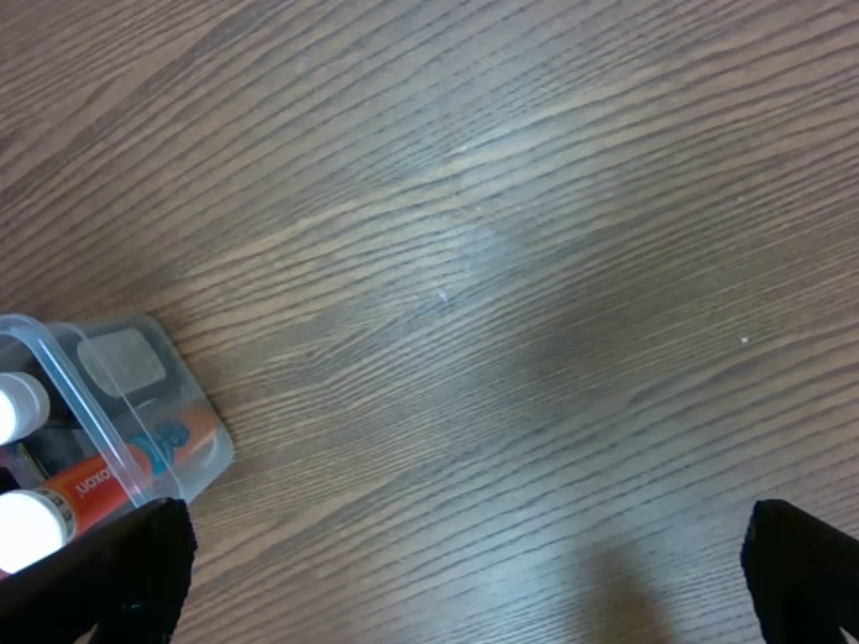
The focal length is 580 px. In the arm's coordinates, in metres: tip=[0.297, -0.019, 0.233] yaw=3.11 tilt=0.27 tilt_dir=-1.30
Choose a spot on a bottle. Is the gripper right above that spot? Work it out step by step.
Bottle: pixel (33, 519)
Spot straight below the gripper: (497, 308)
Error right in the image ≈ -0.180 m
Error up in the image ≈ -0.069 m
Image right, in the arm's axes = (cos(yaw), sin(yaw)) = (cos(3.11), sin(3.11)) = (-1.000, 0.032)
Image up, in the arm's axes = (-sin(yaw), cos(yaw)) = (-0.032, -1.000)
Move = error right * image right + error up * image up = -0.180 * (-1.000, 0.032) + (-0.069) * (-0.032, -1.000) = (0.182, 0.063) m
Goal = tip + move = (0.297, -0.019) + (0.182, 0.063) = (0.479, 0.044) m
Distance to move = sqrt(0.182^2 + 0.063^2) = 0.193 m
Lined up (within 0.02 m)? 0.193 >= 0.02, so no
